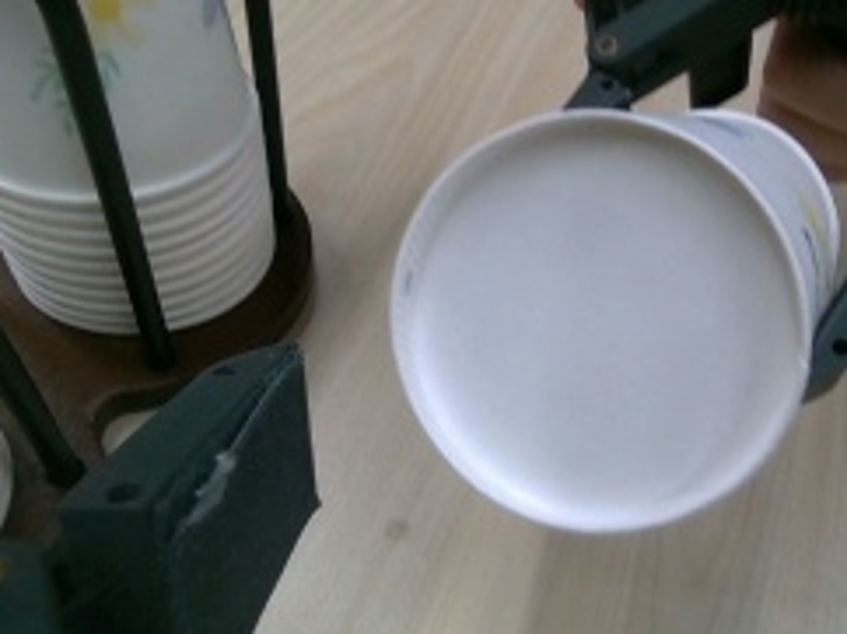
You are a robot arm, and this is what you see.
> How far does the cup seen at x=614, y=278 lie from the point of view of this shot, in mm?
93 mm
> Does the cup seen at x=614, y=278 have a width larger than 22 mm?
Yes
